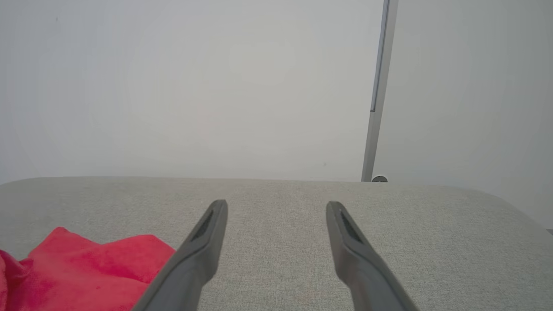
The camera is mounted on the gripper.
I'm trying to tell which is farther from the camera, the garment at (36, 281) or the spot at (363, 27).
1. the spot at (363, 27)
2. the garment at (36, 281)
1. the spot at (363, 27)
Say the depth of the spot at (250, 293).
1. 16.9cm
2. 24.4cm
2. 24.4cm
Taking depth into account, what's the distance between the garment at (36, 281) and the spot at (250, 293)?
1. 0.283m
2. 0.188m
2. 0.188m
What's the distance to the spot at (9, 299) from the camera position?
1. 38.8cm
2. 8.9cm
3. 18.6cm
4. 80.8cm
3. 18.6cm
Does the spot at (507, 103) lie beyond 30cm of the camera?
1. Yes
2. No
1. Yes
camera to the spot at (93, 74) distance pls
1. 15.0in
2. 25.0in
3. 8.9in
2. 25.0in
